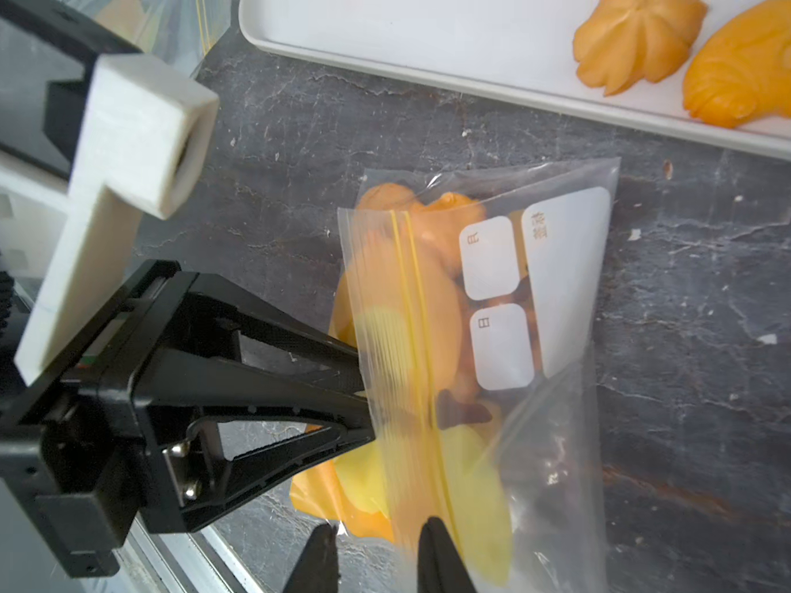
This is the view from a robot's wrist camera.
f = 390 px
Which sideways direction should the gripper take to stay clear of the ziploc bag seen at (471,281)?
left
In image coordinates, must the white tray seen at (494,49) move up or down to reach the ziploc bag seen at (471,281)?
down
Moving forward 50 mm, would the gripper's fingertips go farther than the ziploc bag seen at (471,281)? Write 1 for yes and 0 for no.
0
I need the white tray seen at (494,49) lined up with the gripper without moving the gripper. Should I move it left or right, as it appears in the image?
left
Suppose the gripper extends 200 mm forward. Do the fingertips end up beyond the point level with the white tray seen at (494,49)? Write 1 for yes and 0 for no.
1
